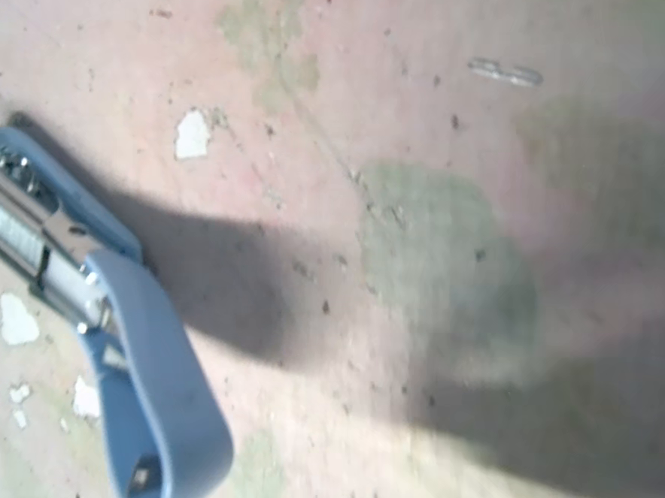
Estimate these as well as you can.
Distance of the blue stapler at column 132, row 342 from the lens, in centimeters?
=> 10.7 centimeters
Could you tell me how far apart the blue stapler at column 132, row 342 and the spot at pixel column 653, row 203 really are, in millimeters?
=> 100 millimeters
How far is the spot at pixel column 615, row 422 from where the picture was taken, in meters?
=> 0.091 meters
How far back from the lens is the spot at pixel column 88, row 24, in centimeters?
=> 12.8 centimeters
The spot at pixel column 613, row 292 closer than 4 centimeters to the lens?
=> No
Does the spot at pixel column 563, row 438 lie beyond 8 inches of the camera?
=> No
